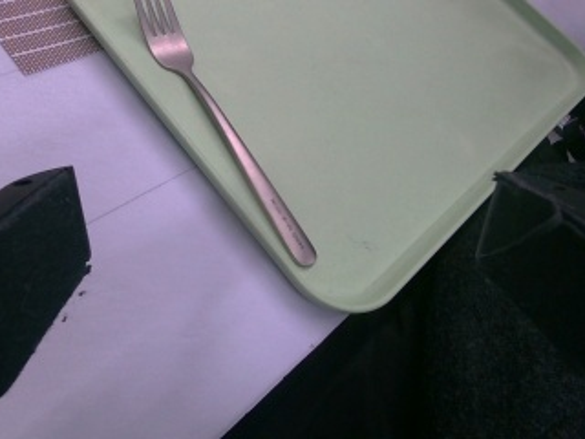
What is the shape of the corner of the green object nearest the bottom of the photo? Rounded
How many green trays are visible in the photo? There is one green tray.
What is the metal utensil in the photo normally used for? Eating food
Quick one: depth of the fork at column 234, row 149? 0.21 meters
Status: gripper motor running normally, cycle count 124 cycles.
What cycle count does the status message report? The status message reports a cycle count of 124 cycles.
